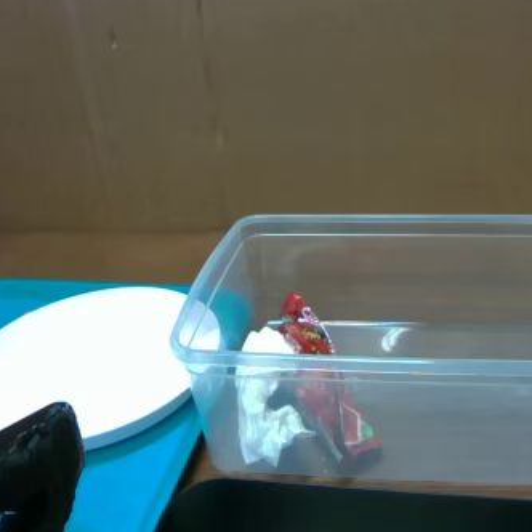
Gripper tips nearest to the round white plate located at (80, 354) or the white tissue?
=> white tissue
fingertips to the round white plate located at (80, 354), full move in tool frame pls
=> left by 7.8 inches, down by 7.1 inches, forward by 10.4 inches
